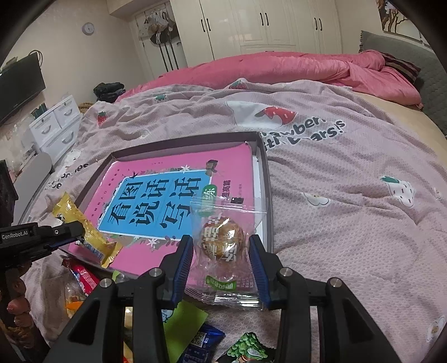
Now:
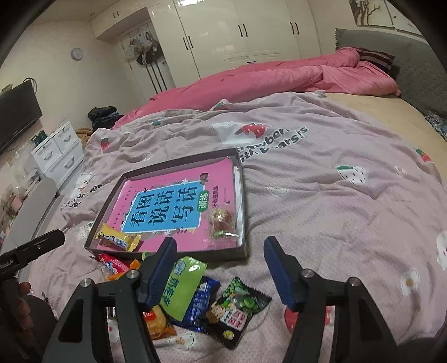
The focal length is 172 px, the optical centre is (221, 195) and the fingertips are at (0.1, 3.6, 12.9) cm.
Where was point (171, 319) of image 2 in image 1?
out of view
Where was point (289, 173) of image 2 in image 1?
[326, 176]
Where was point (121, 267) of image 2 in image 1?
[90, 283]
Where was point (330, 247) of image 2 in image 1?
[377, 290]
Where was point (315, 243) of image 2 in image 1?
[364, 285]
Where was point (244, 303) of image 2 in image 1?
out of view
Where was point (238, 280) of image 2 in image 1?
[252, 336]
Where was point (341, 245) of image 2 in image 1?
[387, 286]
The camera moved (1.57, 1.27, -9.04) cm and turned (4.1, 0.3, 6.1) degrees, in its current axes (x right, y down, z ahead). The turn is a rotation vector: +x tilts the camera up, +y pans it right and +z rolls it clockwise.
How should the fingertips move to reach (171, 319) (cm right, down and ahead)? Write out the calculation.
Match in image 1: out of view, so can't triangulate
Depth by eye ≈ 16.0 cm
Right of the camera ≈ -6.1 cm
Down from the camera ≈ 15.0 cm
From the fingertips = (right, down, depth) - fingertips = (-6.1, 15.0, 16.0) - (0.1, 3.6, 12.9) = (-6.2, 11.4, 3.1) cm
Would the fingertips close on that exact spot? no
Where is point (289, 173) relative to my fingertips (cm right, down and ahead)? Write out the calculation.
Match in image 1: (326, 176)
Lens distortion: too large to triangulate
Depth by eye ≈ 28.8 cm
Right of the camera ≈ 12.1 cm
Down from the camera ≈ -3.8 cm
From the fingertips = (right, down, depth) - fingertips = (12.1, -3.8, 28.8) - (0.1, 3.6, 12.9) = (12.0, -7.4, 15.9) cm
Would the fingertips close on that exact spot? no
